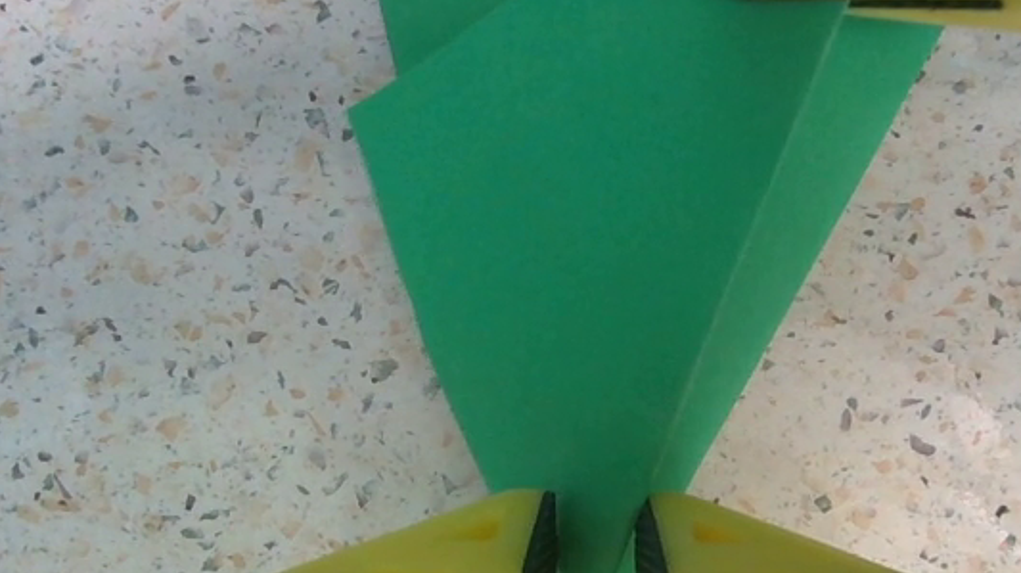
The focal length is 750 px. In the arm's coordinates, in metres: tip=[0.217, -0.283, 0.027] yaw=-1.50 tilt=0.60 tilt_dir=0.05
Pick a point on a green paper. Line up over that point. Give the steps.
Green paper: pixel (613, 173)
Going straight down, the gripper lands at: (595, 511)
Error right in the picture ≈ 0.002 m
Error up in the picture ≈ 0.046 m
Picture right, in the arm's axes = (cos(yaw), sin(yaw)) = (cos(-1.50), sin(-1.50)) = (0.071, -0.997)
Picture up, in the arm's axes = (-sin(yaw), cos(yaw)) = (0.997, 0.071)
Move = error right * picture right + error up * picture up = 0.002 * (0.071, -0.997) + 0.046 * (0.997, 0.071) = (0.046, 0.001) m
Goal = tip + move = (0.217, -0.283) + (0.046, 0.001) = (0.263, -0.282) m
Length of the move = sqrt(0.046^2 + 0.001^2) = 0.046 m
Already lined up (within 0.02 m)? 0.046 >= 0.02, so no
